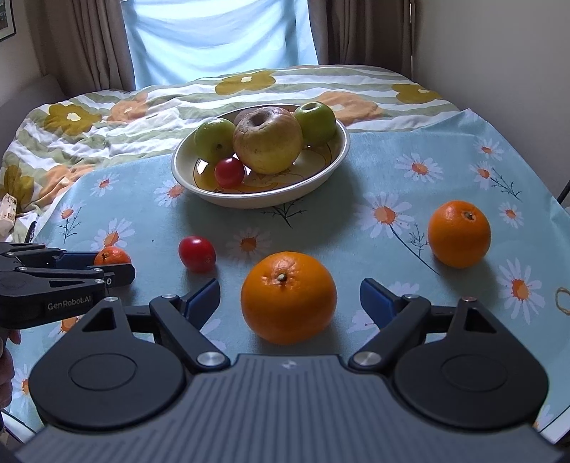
Could you check which is nearer to the camera, the orange located at (288,293) or the red cherry tomato located at (196,253)? orange
10 cm: is the orange located at (288,293) wider than that? No
